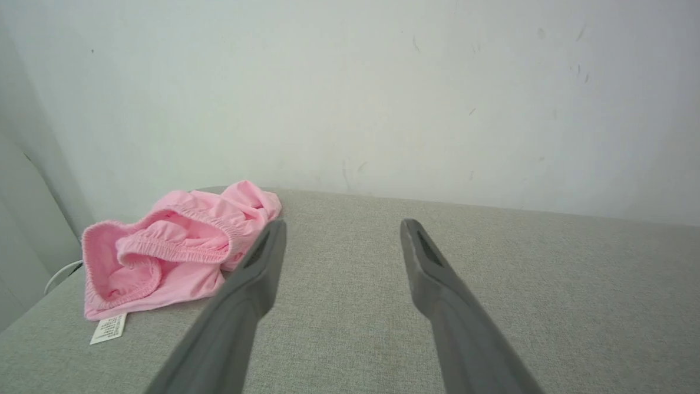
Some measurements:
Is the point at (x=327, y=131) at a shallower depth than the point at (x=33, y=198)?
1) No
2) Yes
2
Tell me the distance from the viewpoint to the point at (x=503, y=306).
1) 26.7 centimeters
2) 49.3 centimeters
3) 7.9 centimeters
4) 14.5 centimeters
1
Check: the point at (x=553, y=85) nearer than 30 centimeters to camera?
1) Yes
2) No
2
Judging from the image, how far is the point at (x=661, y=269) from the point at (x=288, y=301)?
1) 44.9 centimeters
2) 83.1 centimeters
1
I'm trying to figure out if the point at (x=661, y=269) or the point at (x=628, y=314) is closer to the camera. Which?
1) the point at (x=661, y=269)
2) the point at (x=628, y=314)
2
